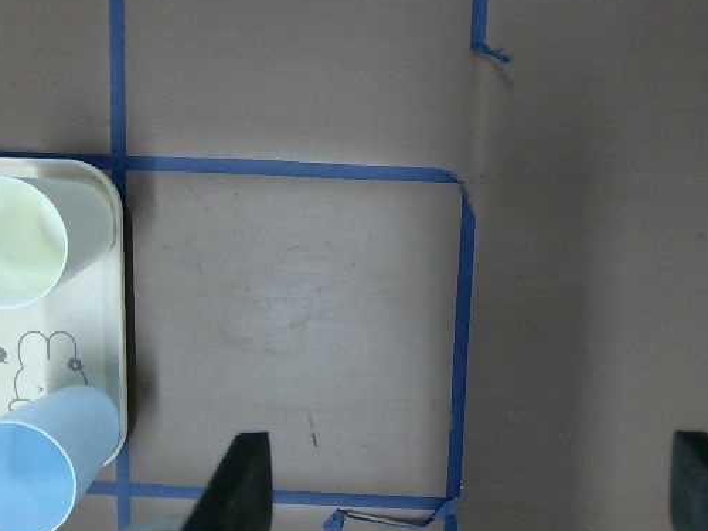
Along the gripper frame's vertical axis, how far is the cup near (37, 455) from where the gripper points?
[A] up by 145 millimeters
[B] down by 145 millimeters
B

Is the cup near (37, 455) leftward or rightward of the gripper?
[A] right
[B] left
B

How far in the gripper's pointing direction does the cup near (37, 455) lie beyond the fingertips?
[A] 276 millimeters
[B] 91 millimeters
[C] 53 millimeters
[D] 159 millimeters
A

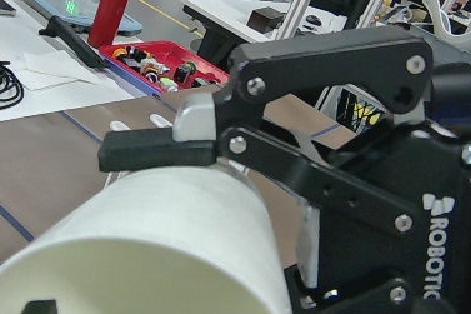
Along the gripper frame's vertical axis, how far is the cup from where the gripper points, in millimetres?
Up by 12 millimeters.

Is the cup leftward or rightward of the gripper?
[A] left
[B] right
A

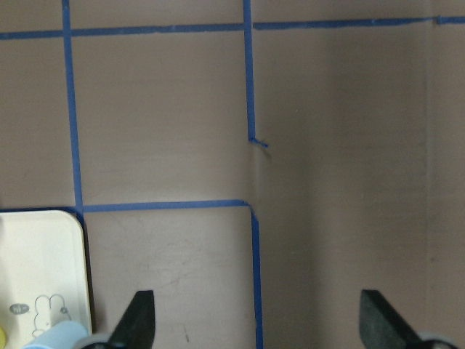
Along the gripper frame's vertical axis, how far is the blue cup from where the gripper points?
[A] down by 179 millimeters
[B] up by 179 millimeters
A

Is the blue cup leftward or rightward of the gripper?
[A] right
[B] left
B

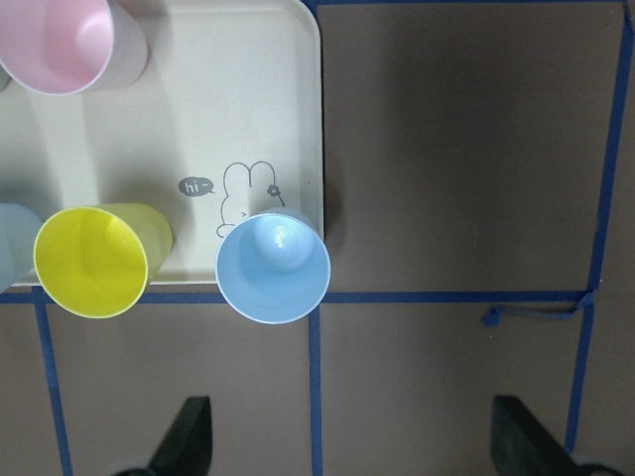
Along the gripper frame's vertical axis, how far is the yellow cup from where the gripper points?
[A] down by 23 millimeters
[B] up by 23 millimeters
B

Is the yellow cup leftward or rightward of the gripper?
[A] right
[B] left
B

